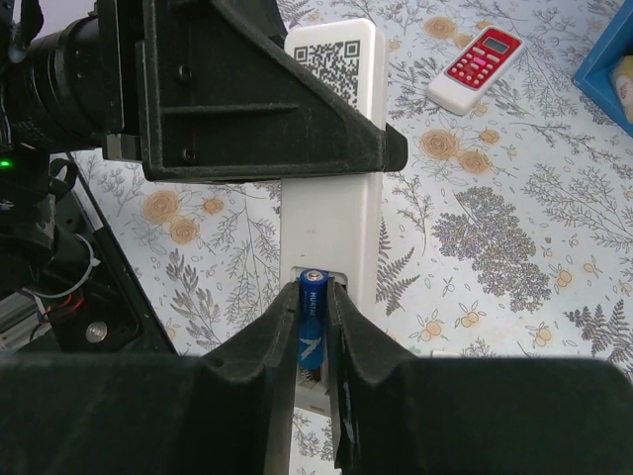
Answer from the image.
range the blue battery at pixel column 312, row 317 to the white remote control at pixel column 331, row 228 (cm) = 3.3
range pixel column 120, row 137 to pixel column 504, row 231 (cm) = 34.6
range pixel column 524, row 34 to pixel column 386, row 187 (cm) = 28.4
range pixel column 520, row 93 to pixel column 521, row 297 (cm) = 24.2
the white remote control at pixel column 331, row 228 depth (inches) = 5.5
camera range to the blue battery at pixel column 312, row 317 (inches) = 5.5
